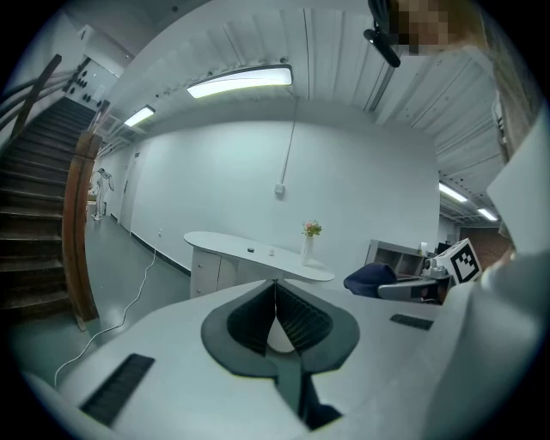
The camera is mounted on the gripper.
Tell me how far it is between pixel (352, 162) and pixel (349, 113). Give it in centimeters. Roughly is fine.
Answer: 73 cm.
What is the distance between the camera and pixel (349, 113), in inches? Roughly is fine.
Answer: 49 in.
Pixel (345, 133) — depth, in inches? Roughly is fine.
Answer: 49 in.
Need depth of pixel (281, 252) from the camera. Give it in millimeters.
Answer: 1132 mm.
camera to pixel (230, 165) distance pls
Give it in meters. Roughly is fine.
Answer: 1.47 m.
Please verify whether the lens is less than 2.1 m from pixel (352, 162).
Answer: Yes.
